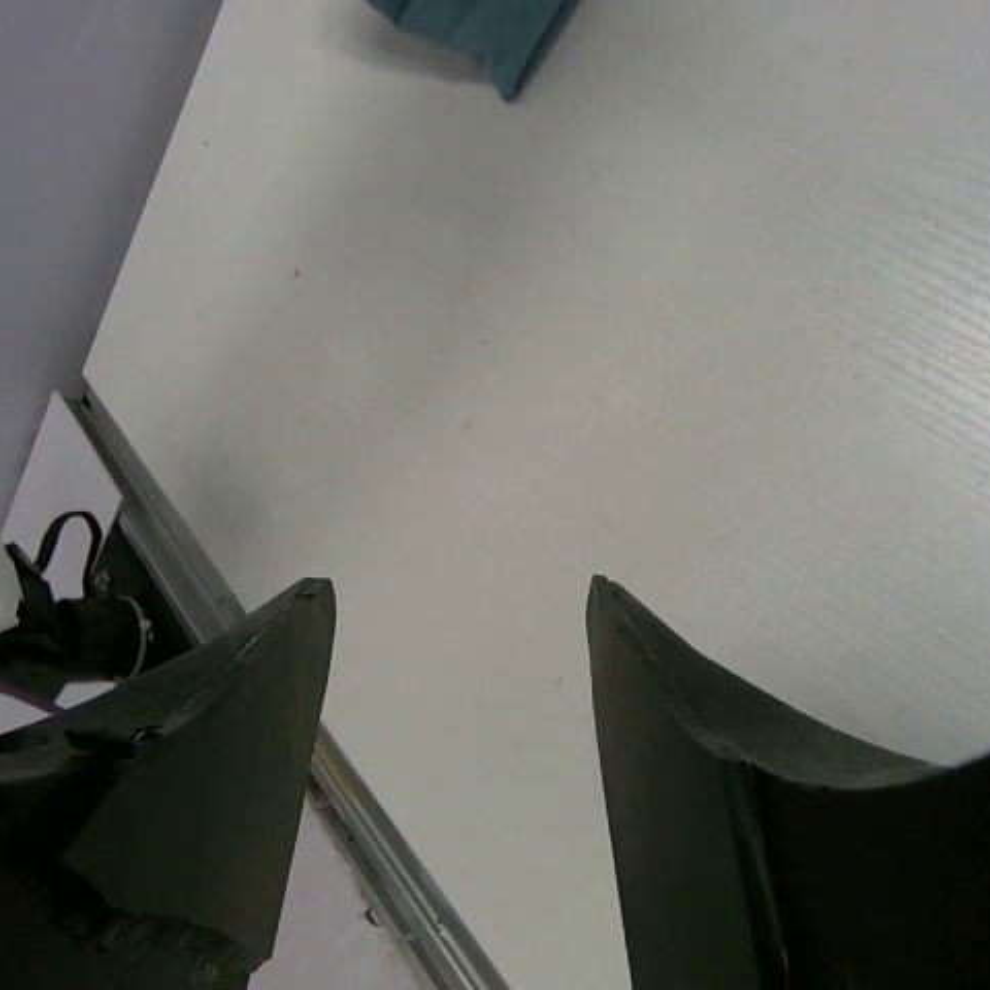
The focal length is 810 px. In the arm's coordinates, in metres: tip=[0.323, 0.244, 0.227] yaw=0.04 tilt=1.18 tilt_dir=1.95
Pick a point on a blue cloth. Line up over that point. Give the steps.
Blue cloth: at (508, 36)
Where the gripper would land: (819, 626)
Error right in the image ≈ -0.132 m
Error up in the image ≈ 0.307 m
Image right, in the arm's axes = (cos(yaw), sin(yaw)) = (cos(0.04), sin(0.04)) = (0.999, 0.040)
Image up, in the arm's axes = (-sin(yaw), cos(yaw)) = (-0.040, 0.999)
Move = error right · image right + error up · image up = -0.132 · (0.999, 0.040) + 0.307 · (-0.040, 0.999) = (-0.144, 0.301) m
New position = tip + move = (0.323, 0.244) + (-0.144, 0.301) = (0.179, 0.545) m
Distance to move = √((-0.144)² + 0.301²) = 0.334 m
Lined up before the move (within 0.02 m)? 0.334 ≥ 0.02, so no
